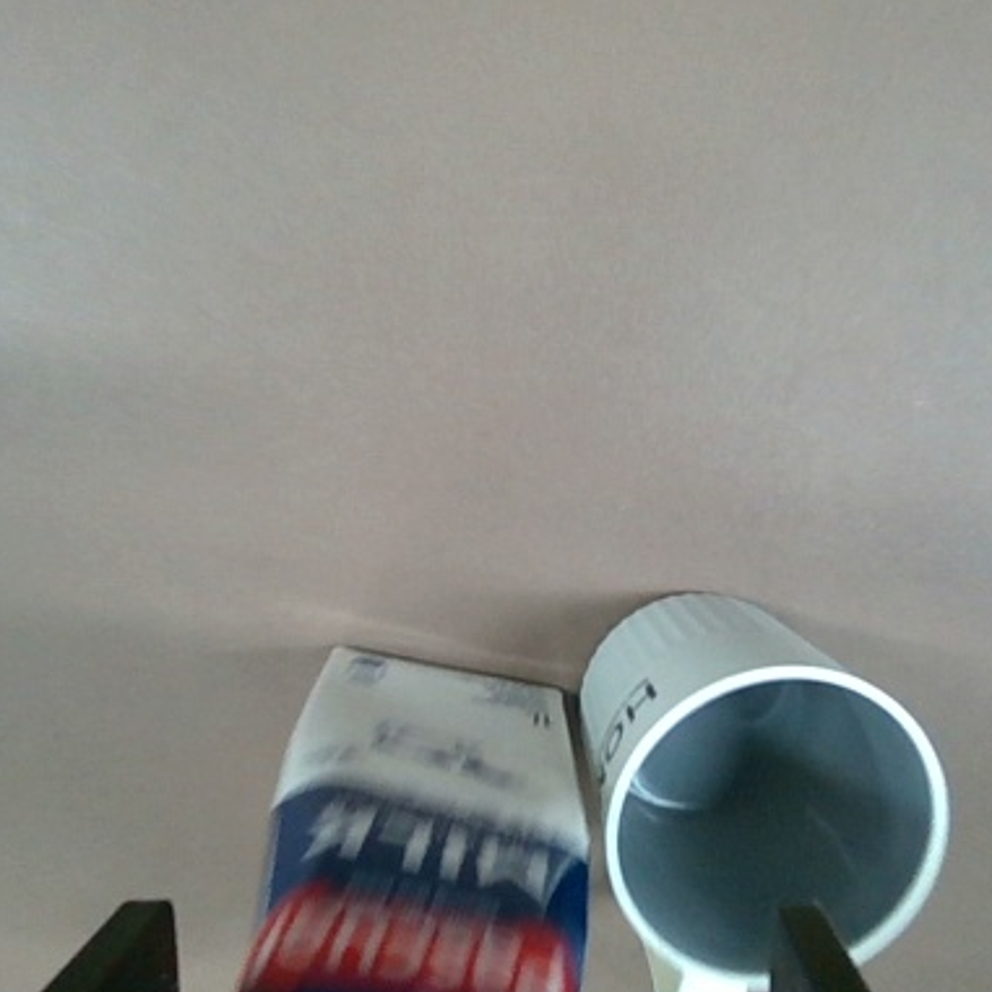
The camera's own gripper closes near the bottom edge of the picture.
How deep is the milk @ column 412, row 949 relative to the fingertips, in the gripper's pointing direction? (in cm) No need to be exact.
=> 2 cm ahead.
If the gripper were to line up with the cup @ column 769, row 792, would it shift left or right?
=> Right, as far as I can tell.
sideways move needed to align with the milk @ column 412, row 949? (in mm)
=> Close to 12 mm to the left.
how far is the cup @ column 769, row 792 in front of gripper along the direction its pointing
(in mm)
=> Still 151 mm.
